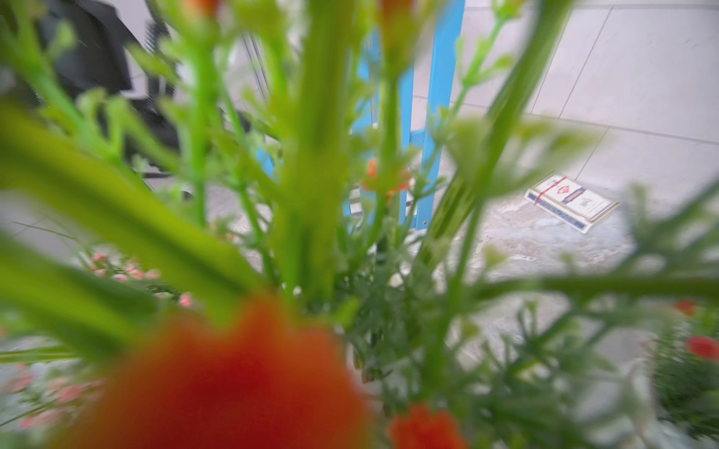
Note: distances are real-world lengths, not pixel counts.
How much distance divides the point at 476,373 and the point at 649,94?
45.1 cm

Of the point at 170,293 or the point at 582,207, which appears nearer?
the point at 170,293

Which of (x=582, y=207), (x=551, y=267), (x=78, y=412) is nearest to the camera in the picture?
(x=78, y=412)

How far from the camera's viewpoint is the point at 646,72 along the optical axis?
298mm

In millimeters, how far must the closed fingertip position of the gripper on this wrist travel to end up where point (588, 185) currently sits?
491

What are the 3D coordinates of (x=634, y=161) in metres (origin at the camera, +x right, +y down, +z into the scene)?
(0.395, -0.093, 0.350)

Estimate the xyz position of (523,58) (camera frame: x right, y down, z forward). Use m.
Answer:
(0.042, -0.040, 0.062)

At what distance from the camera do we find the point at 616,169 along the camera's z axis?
0.367m

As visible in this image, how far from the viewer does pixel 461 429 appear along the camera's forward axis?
0.225 feet

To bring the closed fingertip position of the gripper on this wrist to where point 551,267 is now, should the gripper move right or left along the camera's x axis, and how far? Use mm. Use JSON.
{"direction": "right", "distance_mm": 243}

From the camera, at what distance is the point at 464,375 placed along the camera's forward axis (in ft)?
0.205

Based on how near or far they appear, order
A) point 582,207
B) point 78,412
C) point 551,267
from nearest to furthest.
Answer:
point 78,412 → point 551,267 → point 582,207

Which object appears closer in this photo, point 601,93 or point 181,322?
point 181,322

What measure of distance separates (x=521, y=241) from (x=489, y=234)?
0.039m

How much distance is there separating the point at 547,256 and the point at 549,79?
23.1 centimetres

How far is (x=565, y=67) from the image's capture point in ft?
1.091

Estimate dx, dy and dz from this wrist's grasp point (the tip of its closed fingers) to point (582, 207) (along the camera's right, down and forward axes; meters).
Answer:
(0.333, -0.084, 0.267)

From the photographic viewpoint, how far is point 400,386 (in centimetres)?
6.1

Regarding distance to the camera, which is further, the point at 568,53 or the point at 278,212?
the point at 568,53

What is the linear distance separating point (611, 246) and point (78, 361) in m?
0.469

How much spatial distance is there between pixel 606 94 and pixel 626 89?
1.7 centimetres

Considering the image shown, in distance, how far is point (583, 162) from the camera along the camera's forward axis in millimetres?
384

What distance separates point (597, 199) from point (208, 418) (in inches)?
20.18

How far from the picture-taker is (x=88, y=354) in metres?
0.037

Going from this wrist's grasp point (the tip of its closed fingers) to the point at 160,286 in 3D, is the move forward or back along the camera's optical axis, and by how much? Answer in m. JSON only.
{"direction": "back", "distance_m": 0.052}

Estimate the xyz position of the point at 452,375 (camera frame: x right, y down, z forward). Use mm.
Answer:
(24, 32, 60)

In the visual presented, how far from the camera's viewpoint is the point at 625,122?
13.10 inches
